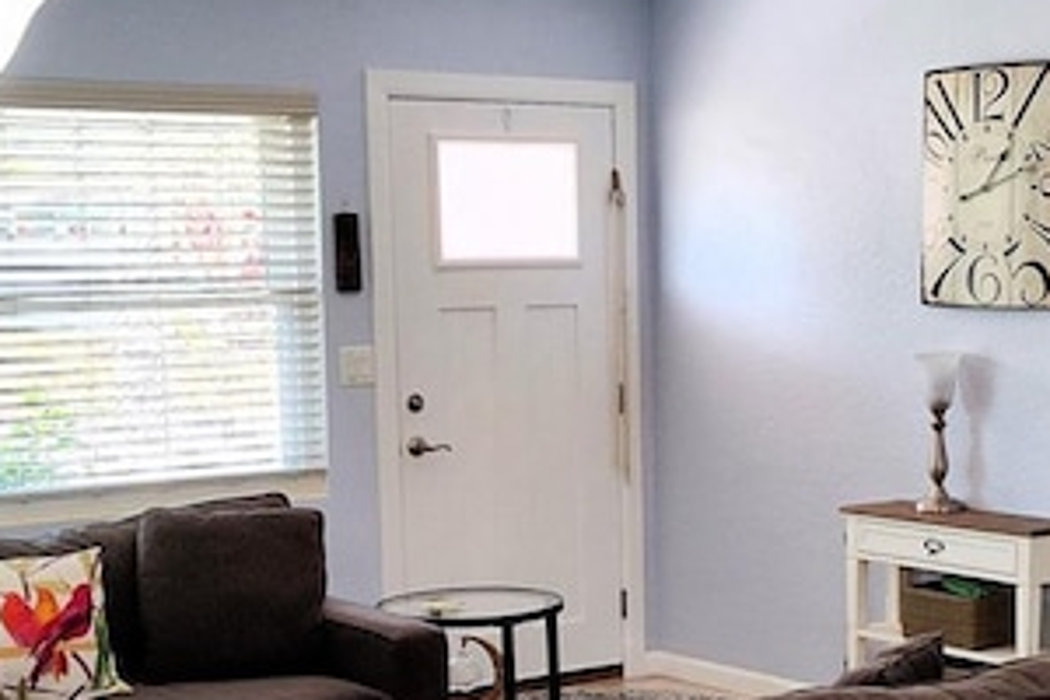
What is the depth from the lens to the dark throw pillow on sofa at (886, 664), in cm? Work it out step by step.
Edges: (836, 678), (946, 660)
Physical size across the view ≈ 16.9 cm
Size in the image = √((946 - 836)² + (678 - 660)²) = 111 px
Focal length ≈ 2220 px
Depth = focal length · physical size / size in the image = 2220 · 16.9 / 111 = 338.0 cm
